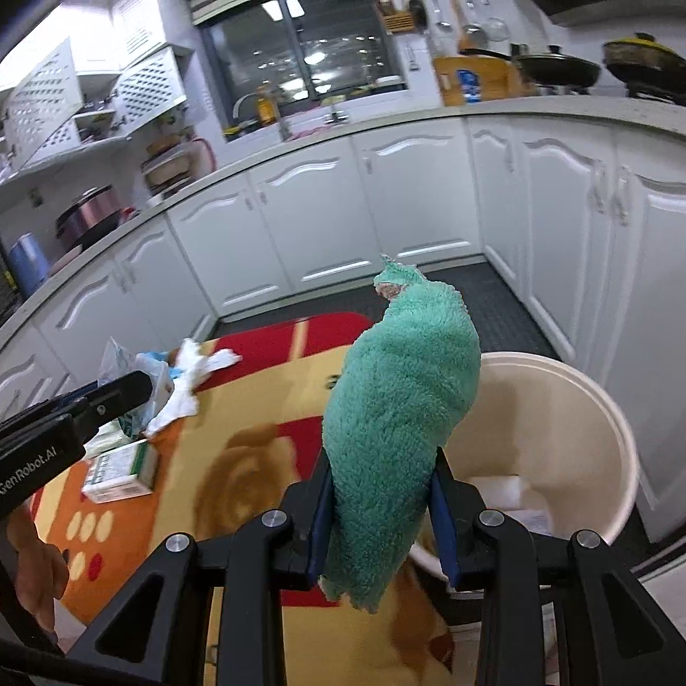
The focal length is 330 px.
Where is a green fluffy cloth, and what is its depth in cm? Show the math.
Location: (405, 387)
Edges: (324, 414), (435, 456)
Size in pixels = √((435 − 324)² + (456 − 414)²) = 119 px
Real size ≈ 3.9 cm
Distance from the camera = focal length × real size / size in pixels = 330 × 3.9 / 119 = 10.8 cm
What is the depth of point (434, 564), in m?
0.22
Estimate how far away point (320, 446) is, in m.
0.25
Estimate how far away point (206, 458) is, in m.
0.27
